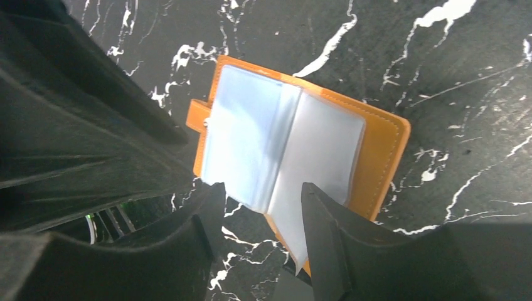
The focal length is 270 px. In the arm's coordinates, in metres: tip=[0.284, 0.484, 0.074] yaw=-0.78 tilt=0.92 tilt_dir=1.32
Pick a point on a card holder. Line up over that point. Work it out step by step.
Card holder: at (287, 132)
Where the gripper would land: (290, 178)
Error right in the image ≈ -0.005 m
Error up in the image ≈ 0.029 m
Image right, in the arm's axes = (cos(yaw), sin(yaw)) = (cos(-0.78), sin(-0.78)) = (0.711, -0.703)
Image up, in the arm's axes = (-sin(yaw), cos(yaw)) = (0.703, 0.711)
Move = error right * image right + error up * image up = -0.005 * (0.711, -0.703) + 0.029 * (0.703, 0.711) = (0.017, 0.024) m
New position = tip + move = (0.284, 0.484) + (0.017, 0.024) = (0.301, 0.508) m
Length of the move = sqrt(0.017^2 + 0.024^2) = 0.029 m
Lined up already (within 0.02 m)? 0.029 >= 0.02, so no
